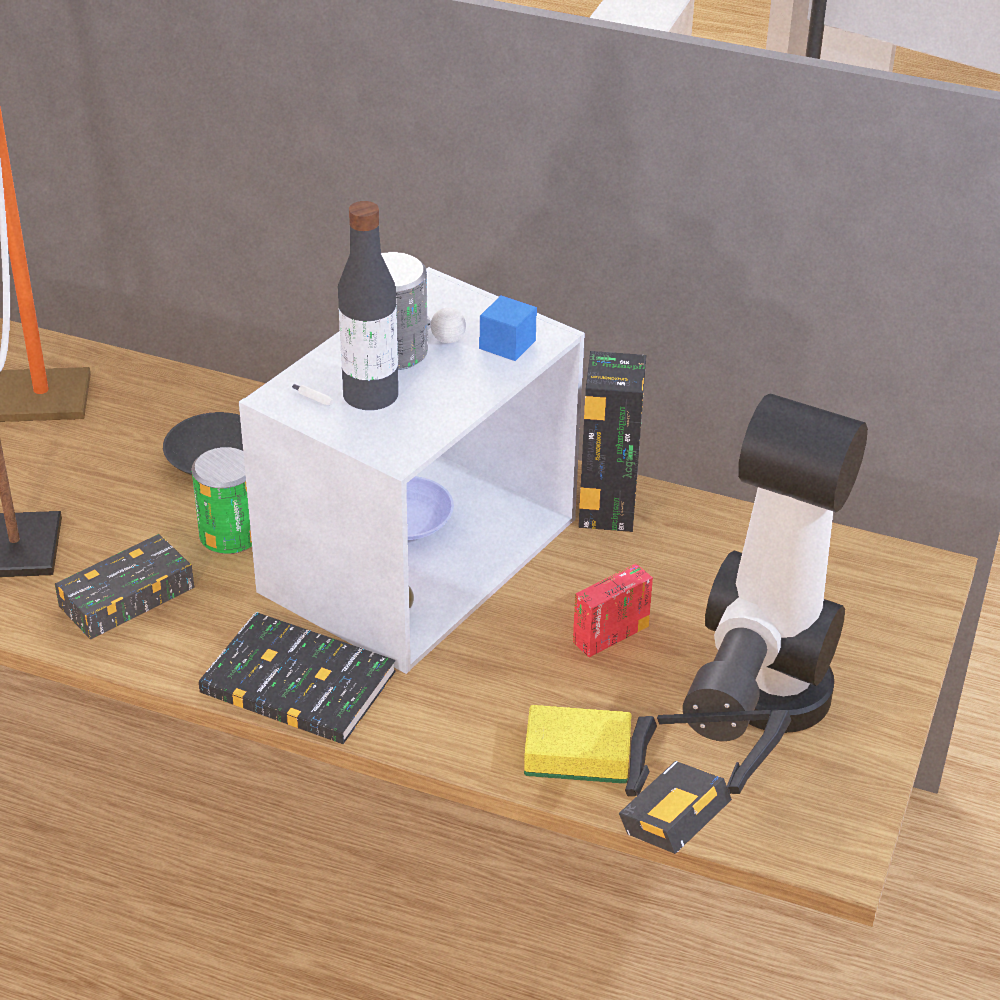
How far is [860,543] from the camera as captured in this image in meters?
2.325

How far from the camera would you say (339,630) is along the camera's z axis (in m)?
2.181

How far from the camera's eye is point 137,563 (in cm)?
222.5

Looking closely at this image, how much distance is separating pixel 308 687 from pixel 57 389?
2.148ft

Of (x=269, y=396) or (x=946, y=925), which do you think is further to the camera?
(x=946, y=925)

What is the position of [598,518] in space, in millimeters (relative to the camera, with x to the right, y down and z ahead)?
(119, 22, 2327)

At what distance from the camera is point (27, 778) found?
2.993 m

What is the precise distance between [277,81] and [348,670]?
3.022 ft

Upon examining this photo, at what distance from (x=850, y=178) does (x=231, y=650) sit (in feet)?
3.163

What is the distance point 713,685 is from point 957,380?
794 millimetres

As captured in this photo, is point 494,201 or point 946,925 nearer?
point 494,201

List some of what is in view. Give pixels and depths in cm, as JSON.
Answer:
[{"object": "block", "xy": [507, 328], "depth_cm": 210.8}]

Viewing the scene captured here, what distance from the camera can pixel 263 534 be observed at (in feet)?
7.127

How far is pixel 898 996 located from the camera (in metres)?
2.703

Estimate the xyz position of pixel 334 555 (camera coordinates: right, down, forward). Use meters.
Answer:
(-0.181, 0.061, 2.109)

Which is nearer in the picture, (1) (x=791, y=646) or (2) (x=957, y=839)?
(1) (x=791, y=646)

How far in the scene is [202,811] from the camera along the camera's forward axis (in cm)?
294.6

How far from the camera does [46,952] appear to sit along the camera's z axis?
8.996 feet
